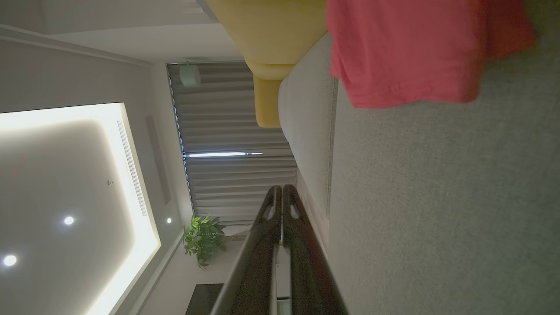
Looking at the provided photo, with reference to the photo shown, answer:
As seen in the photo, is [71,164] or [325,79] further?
[71,164]

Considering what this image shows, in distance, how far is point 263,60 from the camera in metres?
1.310

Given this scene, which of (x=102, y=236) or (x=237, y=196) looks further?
(x=237, y=196)

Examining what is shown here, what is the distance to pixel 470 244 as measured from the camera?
0.389 ft

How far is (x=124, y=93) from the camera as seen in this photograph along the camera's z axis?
2720 mm

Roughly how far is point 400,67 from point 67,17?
235.2 cm

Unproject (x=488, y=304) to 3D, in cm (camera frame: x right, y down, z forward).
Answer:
(11.0, 6.8, 10.8)

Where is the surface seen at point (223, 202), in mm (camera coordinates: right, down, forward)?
(-1077, 527, 4107)

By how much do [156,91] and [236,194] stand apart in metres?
2.134

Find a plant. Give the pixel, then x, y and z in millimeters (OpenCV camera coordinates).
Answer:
(204, 239), at (-1177, 988, 3326)

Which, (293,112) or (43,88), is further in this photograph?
(43,88)

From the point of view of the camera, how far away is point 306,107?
2.426 feet

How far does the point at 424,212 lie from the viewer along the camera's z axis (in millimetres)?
156

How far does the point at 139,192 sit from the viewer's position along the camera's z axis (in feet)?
10.001

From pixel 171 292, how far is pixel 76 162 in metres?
1.976

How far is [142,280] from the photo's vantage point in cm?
294.6

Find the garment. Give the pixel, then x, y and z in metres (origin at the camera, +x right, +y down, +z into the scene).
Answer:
(411, 52), at (0.077, -0.073, 0.125)

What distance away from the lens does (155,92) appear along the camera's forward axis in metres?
3.353

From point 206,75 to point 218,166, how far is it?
4.914 feet
